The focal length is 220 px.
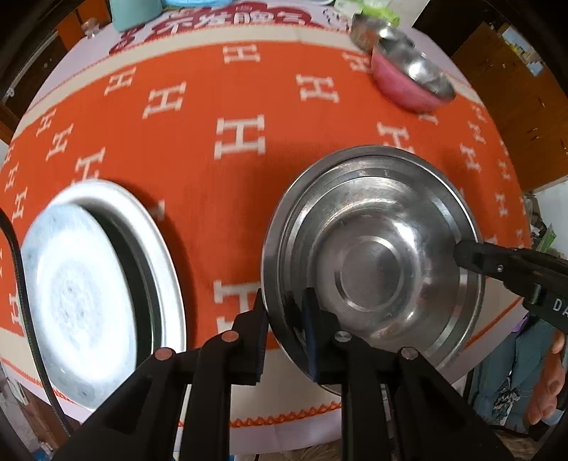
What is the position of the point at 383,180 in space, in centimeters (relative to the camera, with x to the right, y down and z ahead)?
(6.8, -4.0, 13.3)

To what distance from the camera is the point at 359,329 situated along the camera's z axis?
13.8cm

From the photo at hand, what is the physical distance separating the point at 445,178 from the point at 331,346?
13.1 centimetres

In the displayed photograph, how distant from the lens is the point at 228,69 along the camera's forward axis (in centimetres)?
19.4

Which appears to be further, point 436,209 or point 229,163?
point 229,163

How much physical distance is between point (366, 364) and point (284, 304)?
54 mm

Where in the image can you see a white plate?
(88, 283)

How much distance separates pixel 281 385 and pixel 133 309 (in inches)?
4.98

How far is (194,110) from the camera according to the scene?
0.179 metres

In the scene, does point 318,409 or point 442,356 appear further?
point 318,409

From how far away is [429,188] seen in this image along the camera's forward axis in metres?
0.124

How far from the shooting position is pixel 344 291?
0.143 m

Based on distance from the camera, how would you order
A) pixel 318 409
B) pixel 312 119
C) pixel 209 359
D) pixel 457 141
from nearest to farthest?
pixel 209 359, pixel 318 409, pixel 312 119, pixel 457 141

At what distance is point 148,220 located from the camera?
13.8 centimetres

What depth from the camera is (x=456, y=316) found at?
0.114m

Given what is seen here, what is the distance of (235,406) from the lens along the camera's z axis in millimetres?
141

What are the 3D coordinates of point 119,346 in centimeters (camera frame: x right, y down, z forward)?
(-13.0, 8.5, 12.2)

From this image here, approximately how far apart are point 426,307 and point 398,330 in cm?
2.9

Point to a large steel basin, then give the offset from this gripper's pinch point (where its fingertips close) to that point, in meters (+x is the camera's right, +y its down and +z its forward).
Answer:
(373,255), offset (0.065, -0.024, 0.016)
